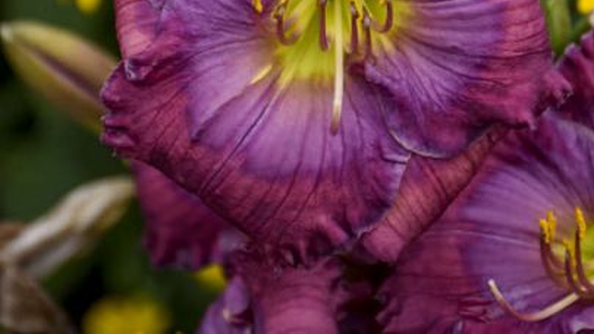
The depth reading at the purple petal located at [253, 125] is 0.692 m.
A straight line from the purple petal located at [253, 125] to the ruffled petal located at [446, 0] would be 0.062 m long.
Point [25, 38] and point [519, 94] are 0.246 m apart.
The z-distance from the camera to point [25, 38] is 0.862 m.
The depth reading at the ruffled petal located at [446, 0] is 0.684 m.
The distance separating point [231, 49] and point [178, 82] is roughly 0.022 m.
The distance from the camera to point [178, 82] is 0.687 m.
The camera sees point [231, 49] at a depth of 0.702 m.
